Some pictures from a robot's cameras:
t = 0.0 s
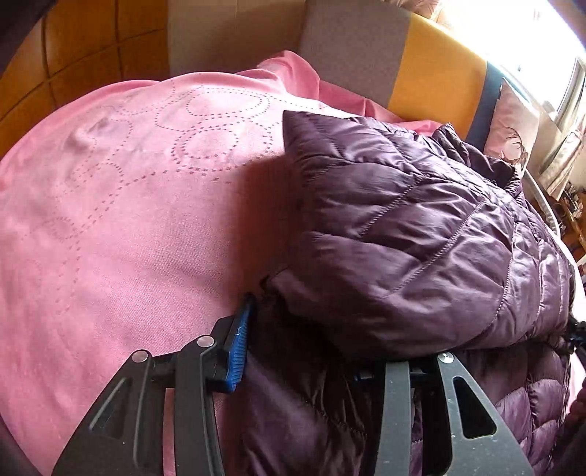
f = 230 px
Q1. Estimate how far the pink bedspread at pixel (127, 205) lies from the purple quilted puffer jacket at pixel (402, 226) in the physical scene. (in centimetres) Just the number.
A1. 18.2

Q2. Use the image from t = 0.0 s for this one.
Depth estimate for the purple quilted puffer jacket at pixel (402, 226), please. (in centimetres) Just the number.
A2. 8.9

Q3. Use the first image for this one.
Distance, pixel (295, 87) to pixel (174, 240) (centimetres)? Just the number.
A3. 65.5

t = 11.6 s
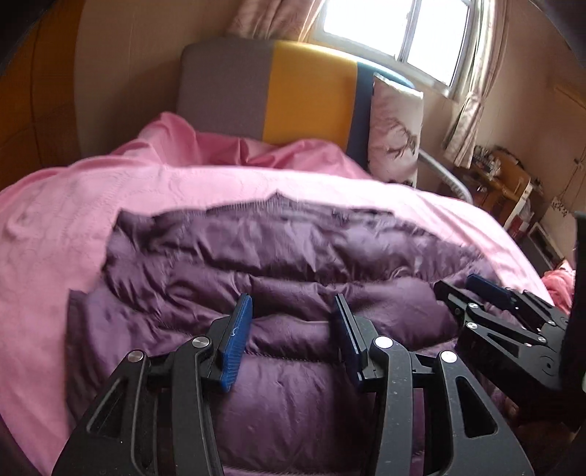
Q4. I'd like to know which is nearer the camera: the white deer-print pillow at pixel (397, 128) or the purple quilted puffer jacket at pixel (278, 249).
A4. purple quilted puffer jacket

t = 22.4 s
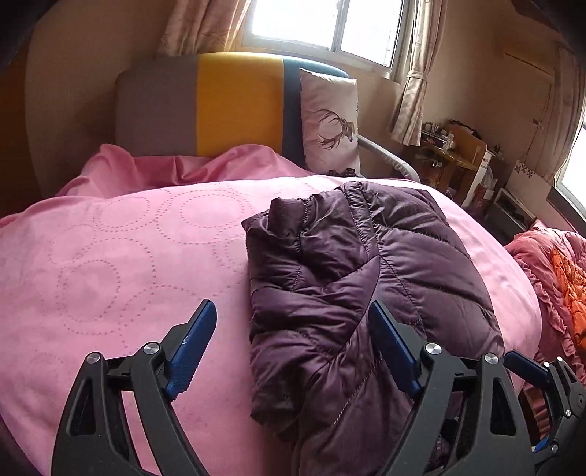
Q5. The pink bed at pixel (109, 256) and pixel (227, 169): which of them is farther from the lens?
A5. pixel (227, 169)

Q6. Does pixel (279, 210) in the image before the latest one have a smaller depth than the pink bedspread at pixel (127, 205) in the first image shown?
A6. no

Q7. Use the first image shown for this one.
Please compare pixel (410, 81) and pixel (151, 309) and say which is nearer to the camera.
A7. pixel (151, 309)

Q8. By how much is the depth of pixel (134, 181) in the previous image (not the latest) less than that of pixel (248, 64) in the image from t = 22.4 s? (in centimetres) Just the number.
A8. 42.1

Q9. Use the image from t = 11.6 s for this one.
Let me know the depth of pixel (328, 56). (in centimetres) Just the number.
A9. 68.5

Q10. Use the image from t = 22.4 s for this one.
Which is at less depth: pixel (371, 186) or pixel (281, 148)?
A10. pixel (371, 186)

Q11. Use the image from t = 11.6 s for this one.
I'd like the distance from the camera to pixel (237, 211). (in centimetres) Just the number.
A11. 19.2

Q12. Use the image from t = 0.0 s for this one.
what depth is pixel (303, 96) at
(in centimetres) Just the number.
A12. 60.7

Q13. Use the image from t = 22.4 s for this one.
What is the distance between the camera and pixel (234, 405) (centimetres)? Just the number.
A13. 13.8

